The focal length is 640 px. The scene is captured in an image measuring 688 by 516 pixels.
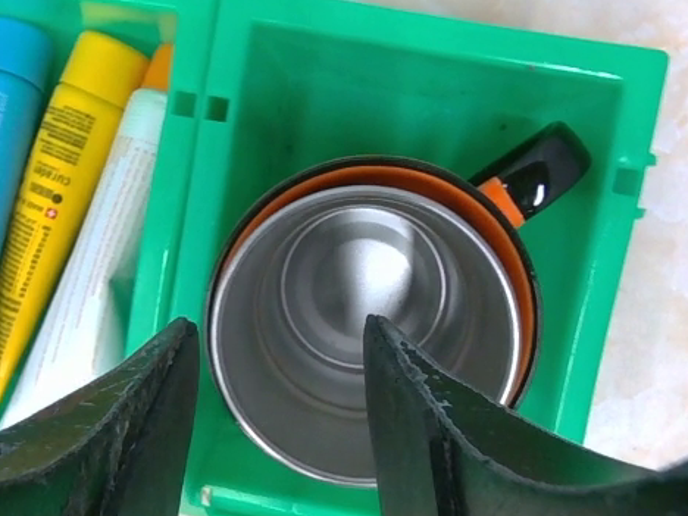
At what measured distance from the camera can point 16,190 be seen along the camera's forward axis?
0.223 m

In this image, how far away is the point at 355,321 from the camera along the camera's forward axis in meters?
0.179

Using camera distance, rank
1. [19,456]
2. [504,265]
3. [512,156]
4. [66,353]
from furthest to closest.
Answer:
[66,353]
[512,156]
[504,265]
[19,456]

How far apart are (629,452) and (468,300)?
0.135 metres

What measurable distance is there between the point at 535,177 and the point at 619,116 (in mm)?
26

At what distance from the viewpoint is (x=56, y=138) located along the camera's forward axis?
220 millimetres

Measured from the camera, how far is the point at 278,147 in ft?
0.777

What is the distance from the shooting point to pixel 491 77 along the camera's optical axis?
0.180 meters

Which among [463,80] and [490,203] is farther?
[463,80]

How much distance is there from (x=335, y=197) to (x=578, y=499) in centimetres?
11.9

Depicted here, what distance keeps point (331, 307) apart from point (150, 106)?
0.100 metres

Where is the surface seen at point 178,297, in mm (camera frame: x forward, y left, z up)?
(179, 47, -11)

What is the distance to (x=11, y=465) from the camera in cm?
6.5

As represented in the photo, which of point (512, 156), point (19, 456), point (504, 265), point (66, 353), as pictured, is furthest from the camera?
point (66, 353)

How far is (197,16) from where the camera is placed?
172mm

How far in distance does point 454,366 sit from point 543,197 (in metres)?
0.052

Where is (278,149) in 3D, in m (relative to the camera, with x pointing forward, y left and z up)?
(0.237, 0.025, 0.041)

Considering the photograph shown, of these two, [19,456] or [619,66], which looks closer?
[19,456]

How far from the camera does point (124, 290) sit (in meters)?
0.213

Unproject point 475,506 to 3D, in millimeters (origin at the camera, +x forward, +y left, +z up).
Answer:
(63, -13, -24)

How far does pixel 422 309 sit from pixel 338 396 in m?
0.033

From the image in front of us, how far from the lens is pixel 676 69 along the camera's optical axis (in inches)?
9.58

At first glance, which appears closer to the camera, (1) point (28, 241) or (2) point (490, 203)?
(2) point (490, 203)
